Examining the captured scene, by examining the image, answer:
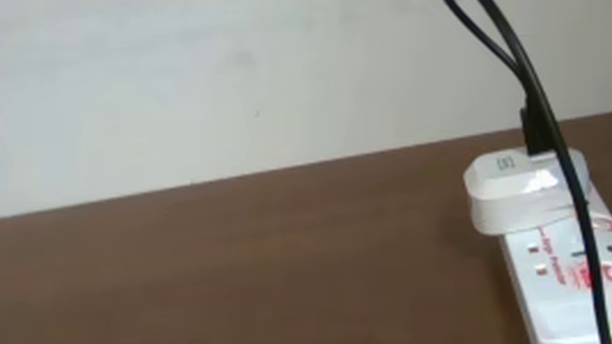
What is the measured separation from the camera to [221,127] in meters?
0.628

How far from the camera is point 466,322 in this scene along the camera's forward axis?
0.392 m

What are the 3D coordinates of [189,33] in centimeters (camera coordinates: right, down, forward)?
(-8.9, -10.7, 59.9)

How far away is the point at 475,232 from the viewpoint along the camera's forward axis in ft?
1.551

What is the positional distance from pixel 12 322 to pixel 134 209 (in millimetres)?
151

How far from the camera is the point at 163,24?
23.51 inches

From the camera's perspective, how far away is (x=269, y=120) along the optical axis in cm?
62.2

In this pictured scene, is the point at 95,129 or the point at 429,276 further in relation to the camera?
the point at 95,129

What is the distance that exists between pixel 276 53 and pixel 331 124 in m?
0.073

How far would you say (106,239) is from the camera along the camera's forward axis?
59.1 cm

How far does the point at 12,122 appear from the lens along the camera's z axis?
638 mm

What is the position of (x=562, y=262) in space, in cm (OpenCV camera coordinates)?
(13.4, 4.7, 37.7)

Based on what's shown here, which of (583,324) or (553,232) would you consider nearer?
(583,324)

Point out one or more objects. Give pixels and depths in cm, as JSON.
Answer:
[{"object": "socket", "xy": [581, 276], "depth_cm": 36.2}]

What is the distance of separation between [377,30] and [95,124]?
0.245 metres

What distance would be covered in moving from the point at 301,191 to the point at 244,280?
124 millimetres

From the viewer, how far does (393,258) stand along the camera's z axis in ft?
1.539

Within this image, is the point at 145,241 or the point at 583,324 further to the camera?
the point at 145,241
